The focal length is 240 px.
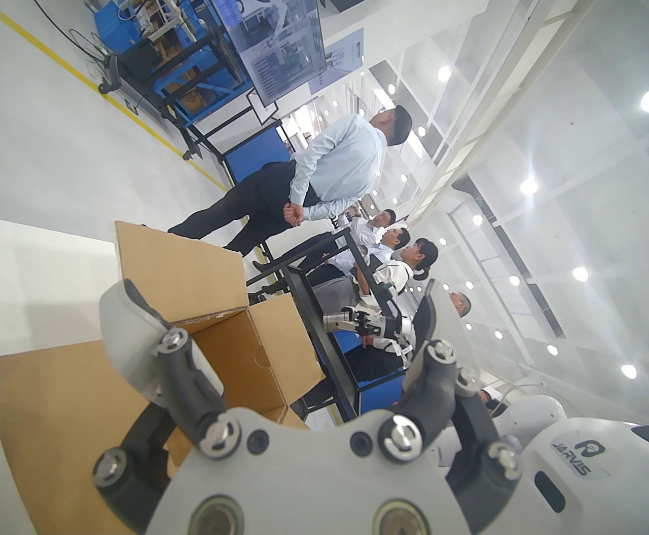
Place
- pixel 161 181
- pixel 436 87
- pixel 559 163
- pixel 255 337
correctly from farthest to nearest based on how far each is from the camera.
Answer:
pixel 436 87 > pixel 559 163 > pixel 161 181 > pixel 255 337

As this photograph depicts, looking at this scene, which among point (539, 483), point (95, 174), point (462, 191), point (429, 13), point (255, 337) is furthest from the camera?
point (462, 191)

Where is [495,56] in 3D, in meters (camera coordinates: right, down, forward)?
(2.963, -3.440, 3.535)

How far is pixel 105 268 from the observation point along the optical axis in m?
0.43

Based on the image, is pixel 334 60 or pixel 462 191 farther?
pixel 462 191

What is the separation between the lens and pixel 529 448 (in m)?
0.36

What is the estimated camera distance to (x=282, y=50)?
2140 mm

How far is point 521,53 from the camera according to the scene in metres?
3.21

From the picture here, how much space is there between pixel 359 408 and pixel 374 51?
4.21 metres

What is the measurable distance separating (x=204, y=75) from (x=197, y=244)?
112.09 inches

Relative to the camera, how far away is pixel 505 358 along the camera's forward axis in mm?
5688

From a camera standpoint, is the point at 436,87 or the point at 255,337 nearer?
the point at 255,337

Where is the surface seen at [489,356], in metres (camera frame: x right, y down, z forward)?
(4.421, 2.094, 5.824)

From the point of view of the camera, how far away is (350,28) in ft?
8.65

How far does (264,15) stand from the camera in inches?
70.11

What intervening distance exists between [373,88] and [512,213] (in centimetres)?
375.6

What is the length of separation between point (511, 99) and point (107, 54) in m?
5.85

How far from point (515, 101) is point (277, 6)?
4.53 m

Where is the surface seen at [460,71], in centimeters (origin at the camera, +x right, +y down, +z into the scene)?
(262.3, -351.0, 399.3)

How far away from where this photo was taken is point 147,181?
1715mm

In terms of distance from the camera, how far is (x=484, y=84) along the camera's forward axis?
3.81 meters

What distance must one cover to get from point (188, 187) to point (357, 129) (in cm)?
173.3

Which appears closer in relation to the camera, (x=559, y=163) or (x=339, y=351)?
(x=339, y=351)
